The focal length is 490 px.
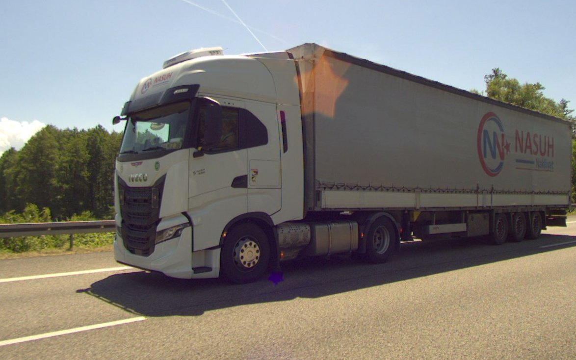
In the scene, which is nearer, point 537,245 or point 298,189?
point 298,189

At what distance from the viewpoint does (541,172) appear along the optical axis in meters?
16.0

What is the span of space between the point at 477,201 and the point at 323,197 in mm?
5883

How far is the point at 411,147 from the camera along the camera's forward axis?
439 inches

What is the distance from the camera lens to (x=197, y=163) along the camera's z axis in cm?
767

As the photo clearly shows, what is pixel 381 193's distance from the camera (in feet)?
34.0

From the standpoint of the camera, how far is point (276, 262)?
27.8 feet

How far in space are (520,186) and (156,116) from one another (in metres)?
11.1

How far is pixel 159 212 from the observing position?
8600 mm

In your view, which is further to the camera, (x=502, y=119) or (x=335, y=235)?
(x=502, y=119)

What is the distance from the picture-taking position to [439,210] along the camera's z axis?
1219 cm

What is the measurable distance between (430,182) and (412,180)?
0.73m

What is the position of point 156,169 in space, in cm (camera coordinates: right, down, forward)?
(-234, -17, 862)

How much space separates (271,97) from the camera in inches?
333

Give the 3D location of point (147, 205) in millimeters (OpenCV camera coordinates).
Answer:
(-2574, 451, 8876)

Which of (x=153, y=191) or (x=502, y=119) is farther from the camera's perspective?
(x=502, y=119)

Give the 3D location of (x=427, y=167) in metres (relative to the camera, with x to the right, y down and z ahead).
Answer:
(3.29, -0.29, 11.58)

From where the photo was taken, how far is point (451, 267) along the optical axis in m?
9.71

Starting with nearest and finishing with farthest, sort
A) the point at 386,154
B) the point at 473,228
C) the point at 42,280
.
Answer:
the point at 42,280
the point at 386,154
the point at 473,228

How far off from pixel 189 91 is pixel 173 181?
1487mm

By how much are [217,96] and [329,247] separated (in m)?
3.61

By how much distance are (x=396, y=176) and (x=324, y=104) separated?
8.31 feet

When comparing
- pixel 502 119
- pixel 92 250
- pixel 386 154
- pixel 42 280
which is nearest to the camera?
pixel 42 280
